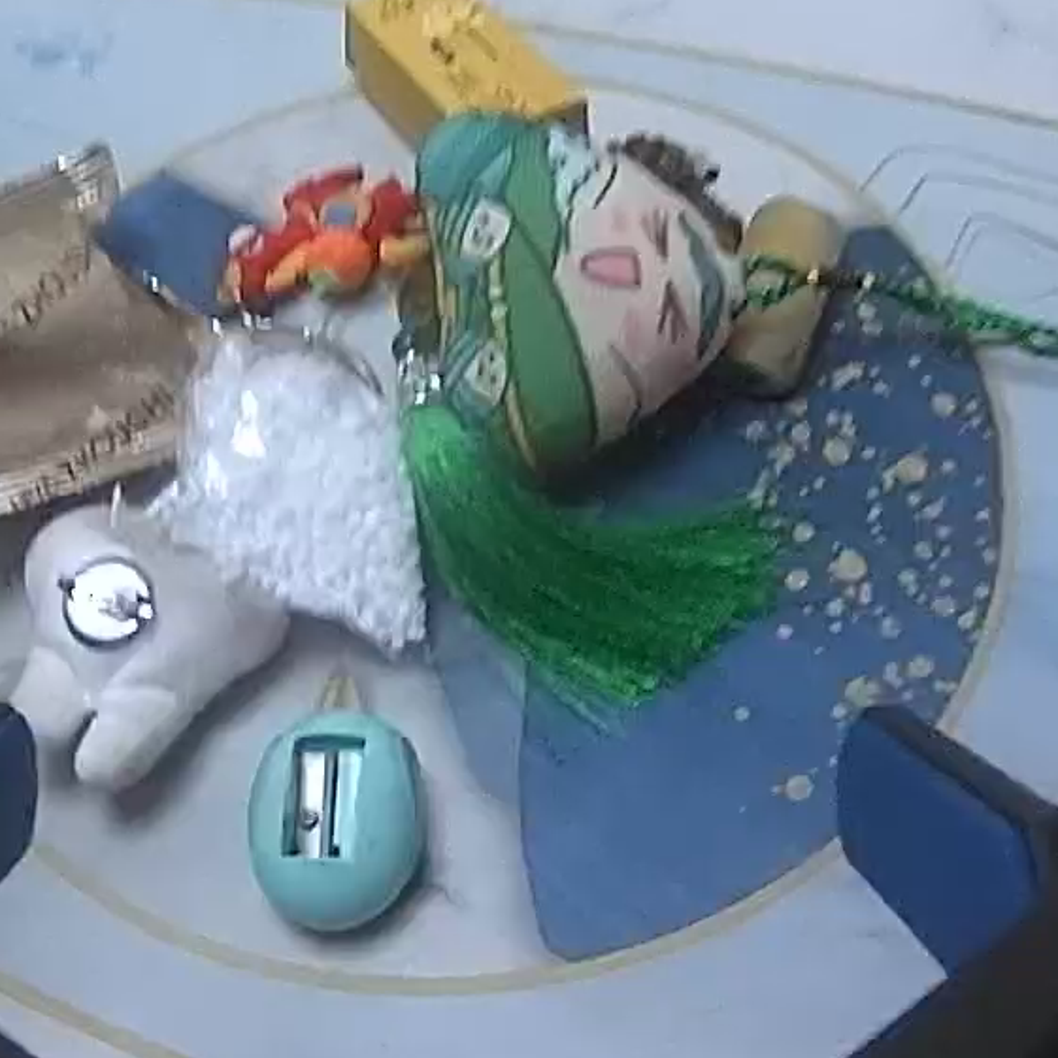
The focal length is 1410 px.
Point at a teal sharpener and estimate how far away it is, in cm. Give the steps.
Pixel: (332, 815)
Edge pixels: (328, 712), (342, 938)
Apparent span = √((342 - 328)² + (938 - 712)²) = 226 px
Real span ≈ 4.1 cm
Depth = focal length × real span / apparent span = 1410 × 4.1 / 226 = 25.6 cm
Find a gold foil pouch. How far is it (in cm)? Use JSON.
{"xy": [4, 336], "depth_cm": 28.5}
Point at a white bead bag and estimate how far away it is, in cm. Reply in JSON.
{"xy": [297, 495], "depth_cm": 27.3}
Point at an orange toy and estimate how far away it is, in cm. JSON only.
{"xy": [317, 249], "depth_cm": 33.6}
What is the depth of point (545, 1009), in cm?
22.8
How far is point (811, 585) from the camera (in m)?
0.277
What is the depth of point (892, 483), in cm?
29.0
